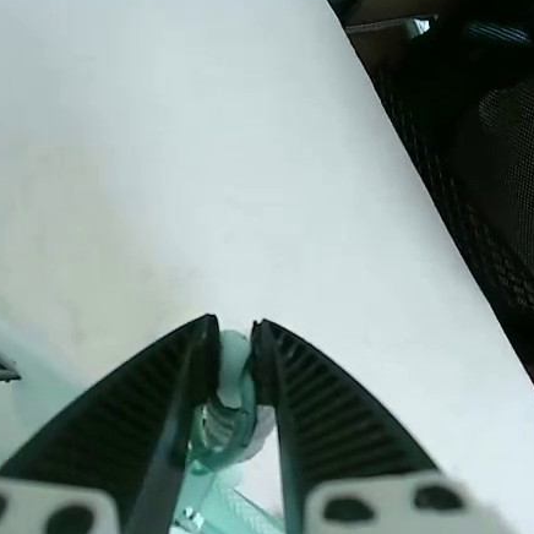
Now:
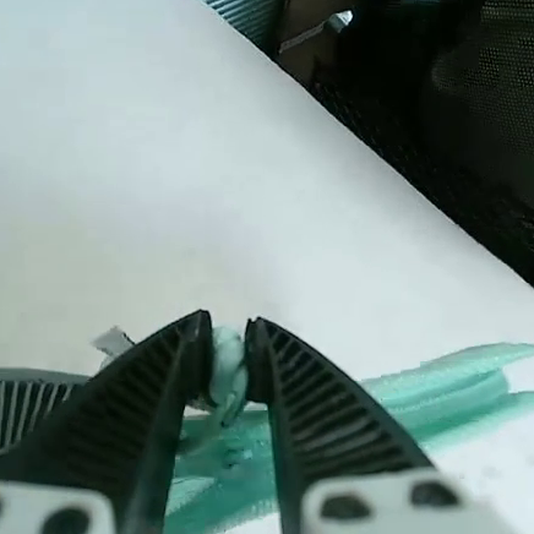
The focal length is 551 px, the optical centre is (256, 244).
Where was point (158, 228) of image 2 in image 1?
[208, 185]
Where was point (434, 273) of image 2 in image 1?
[414, 312]
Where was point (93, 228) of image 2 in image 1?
[155, 163]
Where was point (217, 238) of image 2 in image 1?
[252, 212]
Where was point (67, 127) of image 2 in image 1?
[161, 67]
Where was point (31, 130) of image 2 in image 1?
[130, 57]
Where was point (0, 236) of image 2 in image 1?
[76, 139]
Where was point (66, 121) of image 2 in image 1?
[161, 61]
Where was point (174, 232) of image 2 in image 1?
[219, 193]
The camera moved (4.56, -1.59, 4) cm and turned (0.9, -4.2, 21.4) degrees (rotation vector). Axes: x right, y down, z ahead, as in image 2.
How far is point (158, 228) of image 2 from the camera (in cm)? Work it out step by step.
Match in image 1: (208, 185)
Lens distortion: small
With the camera's turn undone = (208, 185) rotated by (-0.9, 4.2, -21.4) degrees = (231, 208)
Disparity in x = 231 - 158 = 73 px
Pixels from centre = 231 - 256 = -25 px
Depth = (focal length × move right - pixels from centre × move ahead) / disparity = (551 × 4.56 - (-25) × 4) / 73 = (2512.56 - (-100)) / 73 = 2612.56 / 73 = 35.8 cm
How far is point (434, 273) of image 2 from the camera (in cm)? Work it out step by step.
Match in image 1: (414, 312)
Lens distortion: small
With the camera's turn undone = (414, 312) rotated by (-0.9, 4.2, -21.4) degrees = (474, 251)
Disparity in x = 474 - 434 = 40 px
Pixels from centre = 474 - 256 = 218 px
Depth = (focal length × move right - pixels from centre × move ahead) / disparity = (551 × 4.56 - 218 × 4) / 40 = (2512.56 - 872) / 40 = 1640.56 / 40 = 41.0 cm
